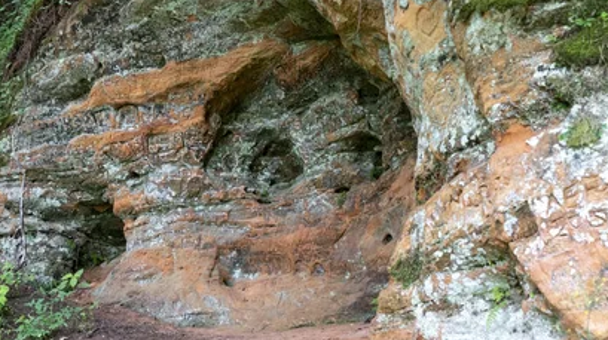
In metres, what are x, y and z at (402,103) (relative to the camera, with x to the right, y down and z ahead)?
(1.27, -0.87, 7.61)

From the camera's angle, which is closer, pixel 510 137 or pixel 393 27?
pixel 510 137

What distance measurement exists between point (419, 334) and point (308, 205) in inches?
151

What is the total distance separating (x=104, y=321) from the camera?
21.4 feet

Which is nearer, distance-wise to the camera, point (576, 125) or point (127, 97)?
point (576, 125)

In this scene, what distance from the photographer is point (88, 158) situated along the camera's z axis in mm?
8262

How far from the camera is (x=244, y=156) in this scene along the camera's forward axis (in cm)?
839

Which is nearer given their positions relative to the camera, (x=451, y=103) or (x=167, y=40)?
(x=451, y=103)

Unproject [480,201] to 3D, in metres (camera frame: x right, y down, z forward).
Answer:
(1.16, 0.20, 3.92)

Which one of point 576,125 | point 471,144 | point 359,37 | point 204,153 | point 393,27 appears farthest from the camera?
point 204,153

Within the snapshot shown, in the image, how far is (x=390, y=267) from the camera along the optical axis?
184 inches

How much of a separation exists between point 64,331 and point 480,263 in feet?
14.9

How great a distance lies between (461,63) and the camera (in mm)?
4471

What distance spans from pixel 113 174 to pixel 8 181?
1749mm

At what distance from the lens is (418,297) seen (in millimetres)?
4234

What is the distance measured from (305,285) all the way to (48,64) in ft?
17.5

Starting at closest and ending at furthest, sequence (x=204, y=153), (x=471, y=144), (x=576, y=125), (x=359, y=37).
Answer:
(x=576, y=125) → (x=471, y=144) → (x=359, y=37) → (x=204, y=153)

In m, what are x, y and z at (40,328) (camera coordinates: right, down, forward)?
(-2.83, 1.72, 6.01)

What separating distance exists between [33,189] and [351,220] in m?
4.78

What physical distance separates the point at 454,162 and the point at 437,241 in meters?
0.59

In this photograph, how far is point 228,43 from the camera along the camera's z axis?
7.99 m

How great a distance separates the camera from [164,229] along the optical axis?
786 centimetres

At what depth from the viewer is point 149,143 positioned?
26.8ft
